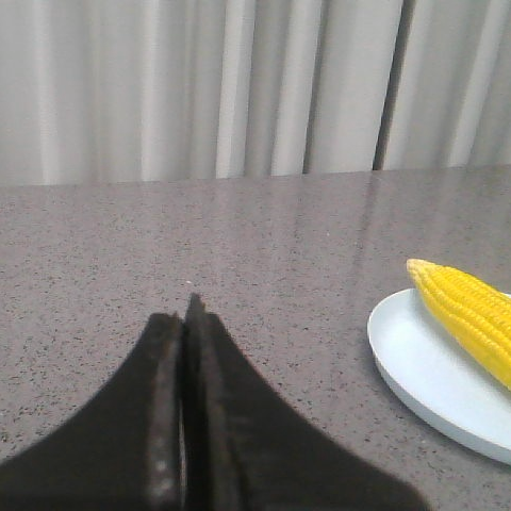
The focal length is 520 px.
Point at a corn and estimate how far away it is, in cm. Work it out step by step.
Location: (478, 320)
Edges: (458, 341), (505, 294)
Apparent span = √((505 − 458)² + (341 − 294)²) = 66 px
Real span ≈ 4.9 cm
Distance = focal length × real span ÷ apparent span = 520 × 4.9 ÷ 66 = 38.6 cm
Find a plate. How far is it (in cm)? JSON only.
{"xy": [418, 366], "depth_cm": 37.4}
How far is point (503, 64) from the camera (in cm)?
78.8
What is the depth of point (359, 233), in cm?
58.4
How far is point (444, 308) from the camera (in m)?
0.390
